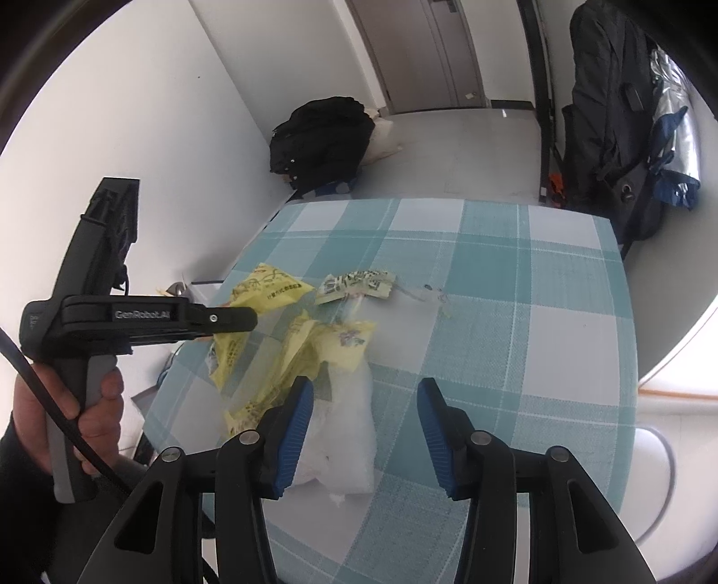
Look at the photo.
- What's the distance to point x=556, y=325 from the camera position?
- 16.8 cm
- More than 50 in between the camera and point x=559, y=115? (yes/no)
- No
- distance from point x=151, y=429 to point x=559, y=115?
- 136.1 cm
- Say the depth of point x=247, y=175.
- 100.8 cm
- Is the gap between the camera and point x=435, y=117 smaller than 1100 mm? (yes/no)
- No
